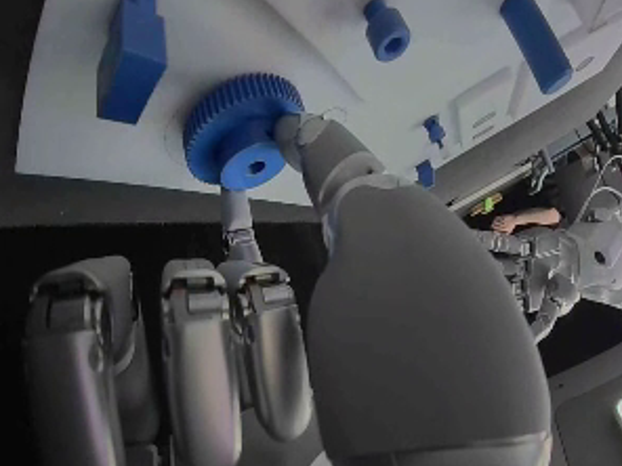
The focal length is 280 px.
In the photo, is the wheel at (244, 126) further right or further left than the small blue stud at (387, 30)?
Left.

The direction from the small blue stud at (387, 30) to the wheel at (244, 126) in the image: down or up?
Down.

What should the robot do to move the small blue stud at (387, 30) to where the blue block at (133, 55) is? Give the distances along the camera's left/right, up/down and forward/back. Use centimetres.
Left by 6.3 cm, down by 1.6 cm, back by 2.3 cm.

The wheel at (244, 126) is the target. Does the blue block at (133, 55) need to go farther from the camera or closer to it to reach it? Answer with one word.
Farther.

